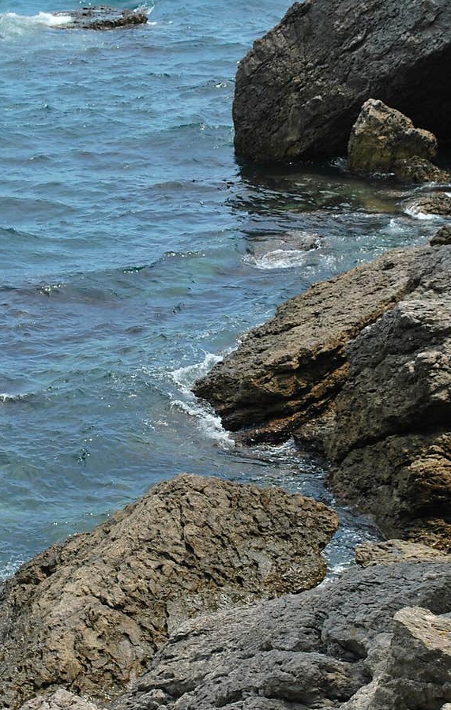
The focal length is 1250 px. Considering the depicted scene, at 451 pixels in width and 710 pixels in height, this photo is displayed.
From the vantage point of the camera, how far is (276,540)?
13391 mm

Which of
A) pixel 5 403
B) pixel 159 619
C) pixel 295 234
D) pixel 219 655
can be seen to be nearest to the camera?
pixel 219 655

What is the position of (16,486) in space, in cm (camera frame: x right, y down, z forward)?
(-286, 180, 1713)

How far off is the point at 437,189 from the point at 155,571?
14.9 metres

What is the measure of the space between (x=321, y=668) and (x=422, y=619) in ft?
4.23

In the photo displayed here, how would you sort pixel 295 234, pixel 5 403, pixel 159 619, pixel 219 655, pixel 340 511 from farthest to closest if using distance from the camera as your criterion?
pixel 295 234 → pixel 5 403 → pixel 340 511 → pixel 159 619 → pixel 219 655

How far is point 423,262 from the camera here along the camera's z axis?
16.7 m

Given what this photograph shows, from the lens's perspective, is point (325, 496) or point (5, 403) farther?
point (5, 403)

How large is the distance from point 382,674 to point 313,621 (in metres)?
1.82

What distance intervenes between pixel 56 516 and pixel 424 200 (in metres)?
11.5

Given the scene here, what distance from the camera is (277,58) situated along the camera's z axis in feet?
89.1

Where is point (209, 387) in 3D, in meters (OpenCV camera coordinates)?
(-0.23, 0.46, 17.96)

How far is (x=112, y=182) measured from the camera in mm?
29064

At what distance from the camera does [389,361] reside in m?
14.5

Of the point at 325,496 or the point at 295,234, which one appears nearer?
the point at 325,496

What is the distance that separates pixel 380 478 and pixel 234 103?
1561cm

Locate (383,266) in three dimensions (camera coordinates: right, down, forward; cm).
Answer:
(232, -130, 1842)

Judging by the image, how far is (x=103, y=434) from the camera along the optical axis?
18116mm

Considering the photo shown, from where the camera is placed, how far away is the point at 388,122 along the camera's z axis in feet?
85.6

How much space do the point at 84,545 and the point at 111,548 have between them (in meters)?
0.89

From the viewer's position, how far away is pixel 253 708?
892 centimetres

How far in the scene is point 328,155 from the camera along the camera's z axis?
27699mm

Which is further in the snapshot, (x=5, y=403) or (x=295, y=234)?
(x=295, y=234)
